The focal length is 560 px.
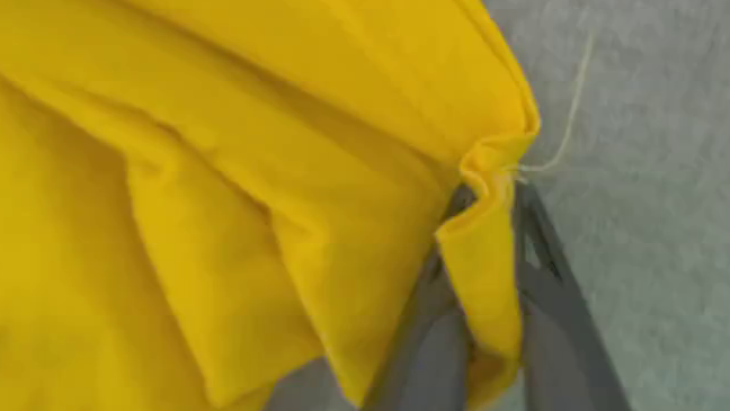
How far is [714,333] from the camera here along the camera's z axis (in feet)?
0.313

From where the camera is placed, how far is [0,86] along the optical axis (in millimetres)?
91

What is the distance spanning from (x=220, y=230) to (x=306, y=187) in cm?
1.4

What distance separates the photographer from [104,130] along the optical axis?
0.286 ft

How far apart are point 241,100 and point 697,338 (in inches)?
3.48

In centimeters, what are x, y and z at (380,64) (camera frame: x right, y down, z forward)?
(0.2, -2.1, 8.2)

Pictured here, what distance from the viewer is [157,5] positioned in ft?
0.277

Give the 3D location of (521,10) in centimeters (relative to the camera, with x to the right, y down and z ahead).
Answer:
(2.5, -3.2, 8.5)

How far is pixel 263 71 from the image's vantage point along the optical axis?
8.7 centimetres

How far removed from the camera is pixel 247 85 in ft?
0.284

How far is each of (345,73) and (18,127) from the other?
4.8cm

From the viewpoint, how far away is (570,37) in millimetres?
85

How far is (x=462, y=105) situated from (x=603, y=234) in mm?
34

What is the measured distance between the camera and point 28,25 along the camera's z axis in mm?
87

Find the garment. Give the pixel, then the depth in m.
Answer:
(117,60), 0.086 m
